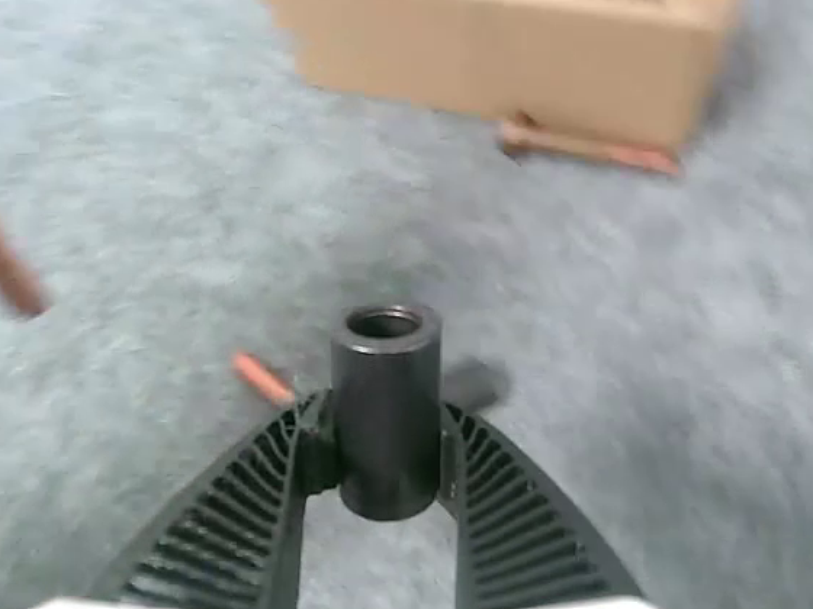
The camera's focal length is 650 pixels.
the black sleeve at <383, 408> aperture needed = 1.8 centimetres.
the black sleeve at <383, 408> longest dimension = 3.6 centimetres.
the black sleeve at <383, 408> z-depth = 10.1 centimetres.
